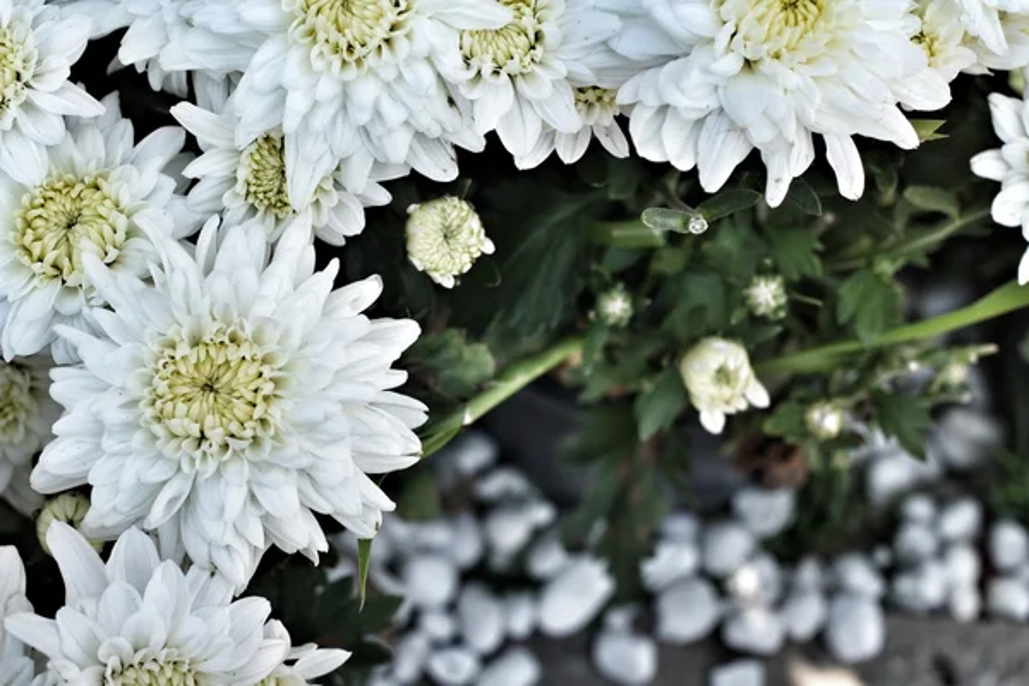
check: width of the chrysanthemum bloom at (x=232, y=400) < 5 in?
Yep
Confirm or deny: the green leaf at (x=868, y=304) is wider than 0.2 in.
Yep
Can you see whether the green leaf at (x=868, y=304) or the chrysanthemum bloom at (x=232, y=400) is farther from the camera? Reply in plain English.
The green leaf is more distant.
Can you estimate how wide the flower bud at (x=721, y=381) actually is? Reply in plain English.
0.7 in
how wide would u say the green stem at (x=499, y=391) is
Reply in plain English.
I'd estimate 0.2 in.
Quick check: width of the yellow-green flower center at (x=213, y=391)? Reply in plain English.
Close to 1.0 in.
